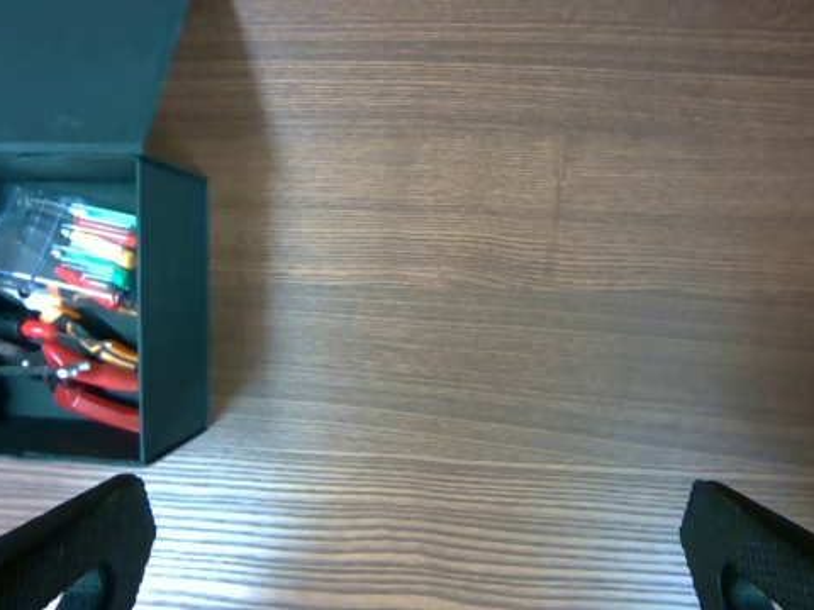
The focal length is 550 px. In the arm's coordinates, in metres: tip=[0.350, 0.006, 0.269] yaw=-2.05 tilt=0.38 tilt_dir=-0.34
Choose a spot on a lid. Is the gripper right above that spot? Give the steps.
Lid: at (19, 75)
Spot straight below the gripper: (442, 333)
Offset right in the image ≈ -0.257 m
Offset up in the image ≈ 0.159 m
Image right, in the arm's axes = (cos(yaw), sin(yaw)) = (cos(-2.05), sin(-2.05)) = (-0.461, -0.887)
Image up, in the arm's axes = (-sin(yaw), cos(yaw)) = (0.887, -0.461)
Move = offset right × image right + offset up × image up = -0.257 × (-0.461, -0.887) + 0.159 × (0.887, -0.461) = (0.260, 0.155) m
Target = tip + move = (0.350, 0.006) + (0.260, 0.155) = (0.610, 0.161) m
Distance to move = √(0.260² + 0.155²) = 0.303 m
Lined up (within 0.02 m)? 0.303 ≥ 0.02, so no
